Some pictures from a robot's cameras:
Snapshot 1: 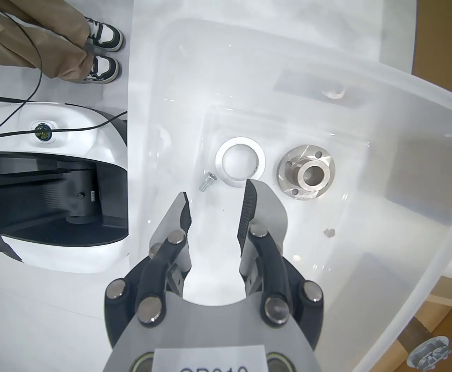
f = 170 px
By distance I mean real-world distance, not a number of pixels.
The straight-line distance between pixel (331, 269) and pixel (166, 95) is two hundred seventy-four millimetres.
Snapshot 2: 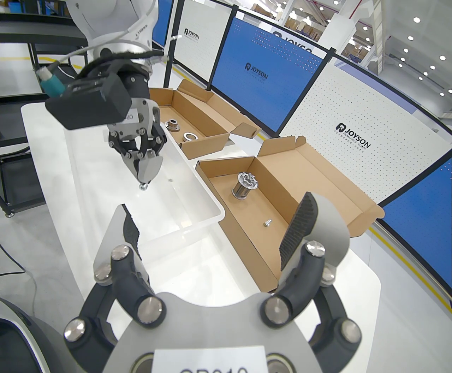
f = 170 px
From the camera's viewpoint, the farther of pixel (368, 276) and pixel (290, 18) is pixel (290, 18).
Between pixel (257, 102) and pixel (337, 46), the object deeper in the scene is pixel (337, 46).
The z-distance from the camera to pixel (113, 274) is seventy-two millimetres.
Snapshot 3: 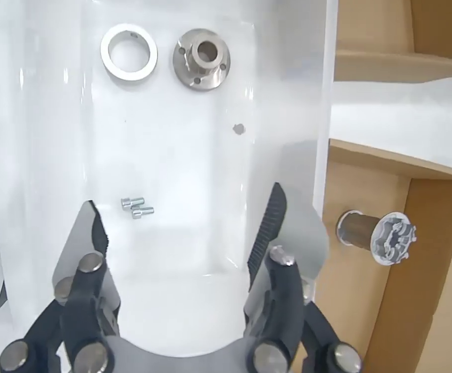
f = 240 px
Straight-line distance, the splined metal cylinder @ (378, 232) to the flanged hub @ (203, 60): two hundred forty-seven millimetres.
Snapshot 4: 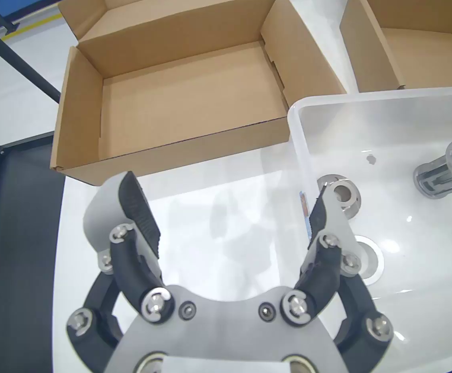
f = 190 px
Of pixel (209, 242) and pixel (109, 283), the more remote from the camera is pixel (209, 242).
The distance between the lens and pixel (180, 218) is two hundred forty millimetres.
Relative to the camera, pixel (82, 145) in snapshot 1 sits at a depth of four hundred thirty-six millimetres.
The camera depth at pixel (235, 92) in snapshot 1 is one hundred seventy-six millimetres.
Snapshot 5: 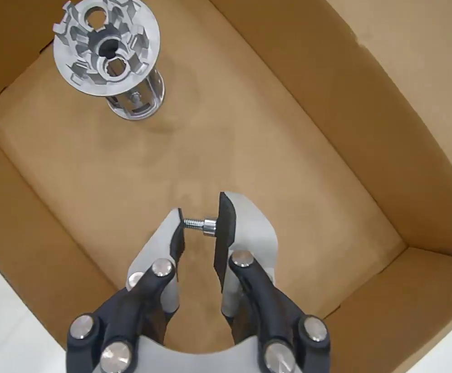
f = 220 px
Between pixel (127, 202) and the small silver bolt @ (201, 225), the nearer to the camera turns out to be the small silver bolt @ (201, 225).
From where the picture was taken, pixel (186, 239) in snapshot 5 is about one hundred seventy-four millimetres away.
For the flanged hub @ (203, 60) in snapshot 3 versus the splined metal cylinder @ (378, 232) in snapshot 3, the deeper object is the splined metal cylinder.
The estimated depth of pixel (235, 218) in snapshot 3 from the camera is two hundred seventy-six millimetres.
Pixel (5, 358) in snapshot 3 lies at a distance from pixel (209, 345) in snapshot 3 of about two hundred sixty-three millimetres.
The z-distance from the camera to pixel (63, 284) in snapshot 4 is two hundred thirty-one millimetres.
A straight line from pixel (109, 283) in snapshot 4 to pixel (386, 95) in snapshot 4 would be two hundred thirty-six millimetres long.
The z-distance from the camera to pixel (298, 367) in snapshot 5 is sixty-three millimetres.
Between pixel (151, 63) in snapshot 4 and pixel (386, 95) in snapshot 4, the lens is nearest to pixel (386, 95) in snapshot 4.
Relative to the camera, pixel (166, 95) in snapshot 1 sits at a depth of one hundred eighty-four millimetres.
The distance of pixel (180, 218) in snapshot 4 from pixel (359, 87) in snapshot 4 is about three hundred thirteen millimetres.
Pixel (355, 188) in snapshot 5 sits one hundred eighty-three millimetres from the camera.
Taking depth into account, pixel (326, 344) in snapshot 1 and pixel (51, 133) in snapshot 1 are six hundred fifty-eight millimetres apart.
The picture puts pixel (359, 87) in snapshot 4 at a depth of two hundred sixty-seven millimetres.
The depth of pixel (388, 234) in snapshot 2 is one thousand seven hundred seven millimetres.
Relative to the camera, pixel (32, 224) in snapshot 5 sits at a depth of one hundred forty-five millimetres.
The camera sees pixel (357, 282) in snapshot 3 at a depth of three hundred forty-five millimetres.
